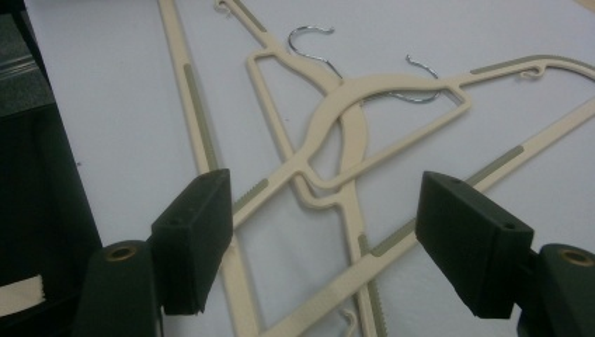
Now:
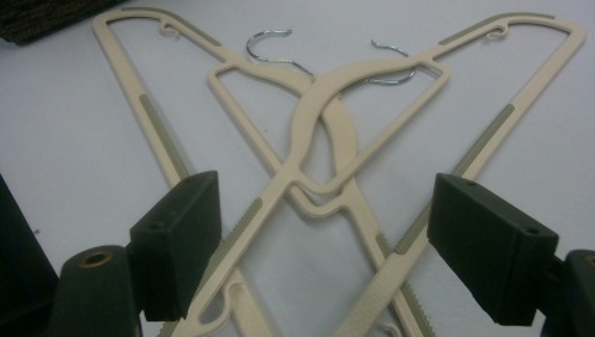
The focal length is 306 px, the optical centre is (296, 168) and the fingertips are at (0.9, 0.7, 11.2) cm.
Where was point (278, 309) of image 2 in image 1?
[260, 276]
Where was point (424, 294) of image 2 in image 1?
[387, 295]
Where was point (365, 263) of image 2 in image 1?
[343, 256]
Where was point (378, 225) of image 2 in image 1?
[363, 227]
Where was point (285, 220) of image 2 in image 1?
[285, 203]
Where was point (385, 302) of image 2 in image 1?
[350, 292]
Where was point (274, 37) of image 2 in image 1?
[316, 33]
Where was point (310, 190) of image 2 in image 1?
[312, 182]
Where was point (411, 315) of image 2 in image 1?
[370, 309]
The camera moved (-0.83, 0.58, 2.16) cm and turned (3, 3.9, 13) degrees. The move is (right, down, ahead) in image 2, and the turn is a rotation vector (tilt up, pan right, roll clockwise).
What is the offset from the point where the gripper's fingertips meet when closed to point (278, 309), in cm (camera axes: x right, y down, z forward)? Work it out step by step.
In image 1: (260, 276)
Lens distortion: small
Without the rotation = (260, 276) rotated by (-3, -3.9, -13) degrees = (266, 303)
Disparity in x = 266 − 278 = -12 px
Pixels from centre = 266 − 296 = -30 px
Depth = (focal length × move right − pixels from centre × move ahead) ÷ disparity = (306 × (-0.83) − (-30) × 2.16) ÷ (-12) = (-253.98 − (-64.8)) ÷ (-12) = -189.18 ÷ (-12) = 15.8 cm
Right of the camera = (x − centre x) × depth ÷ focal length = (278 − 296) × 15.8 ÷ 306 = -0.9 cm
Down from the camera = (y − centre y) × depth ÷ focal length = (309 − 168) × 15.8 ÷ 306 = 7.3 cm
From the fingertips = (right, down, depth) − fingertips = (-0.9, 7.3, 15.8) − (0.9, 0.7, 11.2) = (-1.8, 6.6, 4.6) cm
Between the fingers? no
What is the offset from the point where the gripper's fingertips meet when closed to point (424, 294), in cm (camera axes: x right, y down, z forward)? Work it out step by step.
In image 1: (387, 295)
Lens distortion: small
Without the rotation = (387, 295) rotated by (-3, -3.9, -13) degrees = (394, 290)
Disparity in x = 394 − 424 = -30 px
Pixels from centre = 394 − 296 = 98 px
Depth = (focal length × move right − pixels from centre × move ahead) ÷ disparity = (306 × (-0.83) − 98 × 2.16) ÷ (-30) = (-253.98 − 211.68) ÷ (-30) = -465.66 ÷ (-30) = 15.5 cm
Right of the camera = (x − centre x) × depth ÷ focal length = (424 − 296) × 15.5 ÷ 306 = 6.5 cm
Down from the camera = (y − centre y) × depth ÷ focal length = (294 − 168) × 15.5 ÷ 306 = 6.4 cm
From the fingertips = (right, down, depth) − fingertips = (6.5, 6.4, 15.5) − (0.9, 0.7, 11.2) = (5.6, 5.7, 4.3) cm
Between the fingers? no
